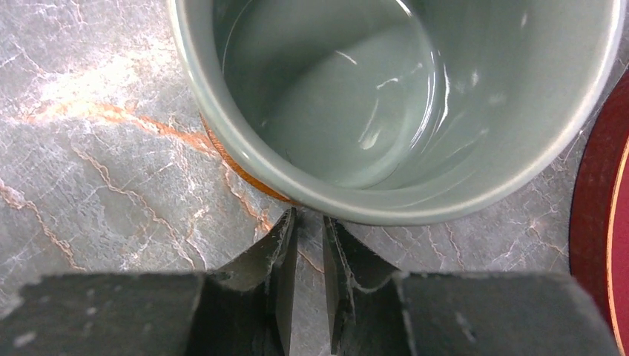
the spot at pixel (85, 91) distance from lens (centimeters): 13.6
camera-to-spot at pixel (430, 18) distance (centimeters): 14.0
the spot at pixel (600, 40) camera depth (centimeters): 7.2
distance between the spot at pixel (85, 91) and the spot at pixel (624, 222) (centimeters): 28.7
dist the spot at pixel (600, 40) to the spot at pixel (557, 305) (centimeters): 7.2
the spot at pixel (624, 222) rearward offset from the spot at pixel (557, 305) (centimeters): 15.1
